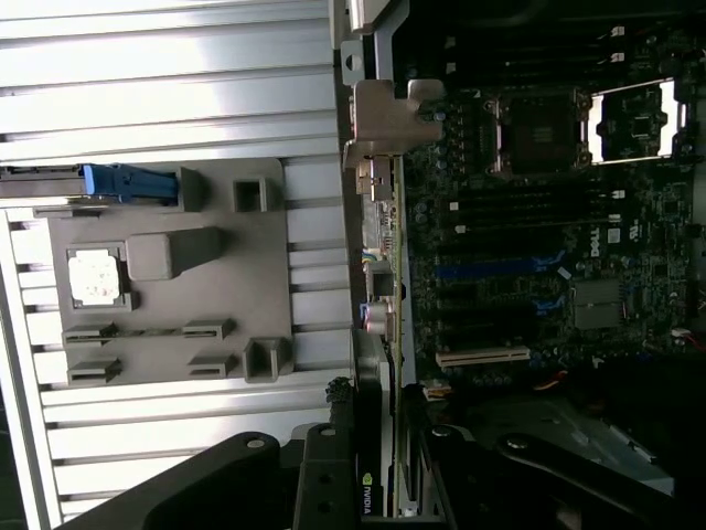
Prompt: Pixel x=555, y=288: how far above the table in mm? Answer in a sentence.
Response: Relative to the table, the height of pixel x=555, y=288 is 16 mm.

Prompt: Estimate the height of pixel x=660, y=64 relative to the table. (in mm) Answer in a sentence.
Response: Relative to the table, the height of pixel x=660, y=64 is 19 mm.

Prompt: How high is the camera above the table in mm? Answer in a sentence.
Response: The camera is 414 mm above the table.

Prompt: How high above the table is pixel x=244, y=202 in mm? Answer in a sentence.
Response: Measured up from the table, pixel x=244, y=202 is at 32 mm.

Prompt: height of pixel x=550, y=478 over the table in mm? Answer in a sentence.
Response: Relative to the table, the height of pixel x=550, y=478 is 334 mm.

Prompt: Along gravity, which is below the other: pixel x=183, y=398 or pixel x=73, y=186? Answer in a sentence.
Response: Of pixel x=183, y=398 and pixel x=73, y=186, pixel x=183, y=398 is lower.

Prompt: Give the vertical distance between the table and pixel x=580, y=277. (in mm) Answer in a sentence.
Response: Measured up from the table, pixel x=580, y=277 is at 16 mm.

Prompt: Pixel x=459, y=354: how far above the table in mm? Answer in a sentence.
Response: Pixel x=459, y=354 is 27 mm above the table.

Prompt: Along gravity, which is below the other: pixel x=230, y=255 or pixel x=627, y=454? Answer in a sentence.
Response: Of pixel x=230, y=255 and pixel x=627, y=454, pixel x=230, y=255 is lower.

